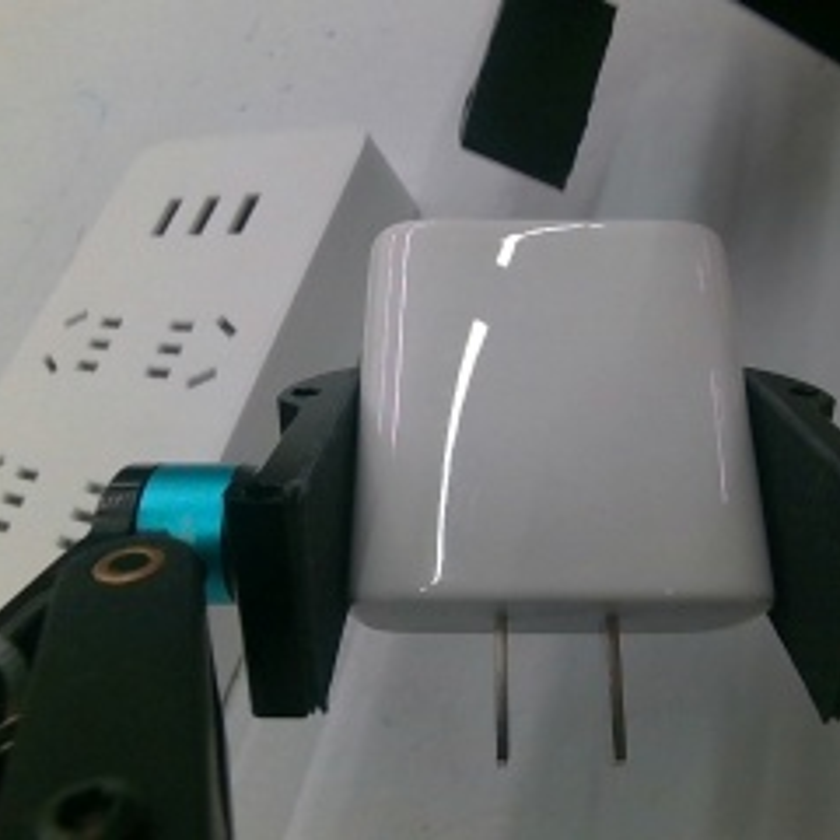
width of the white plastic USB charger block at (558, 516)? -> 4.2 cm or so.
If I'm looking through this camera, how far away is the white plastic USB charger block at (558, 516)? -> 7.8 cm from the camera.
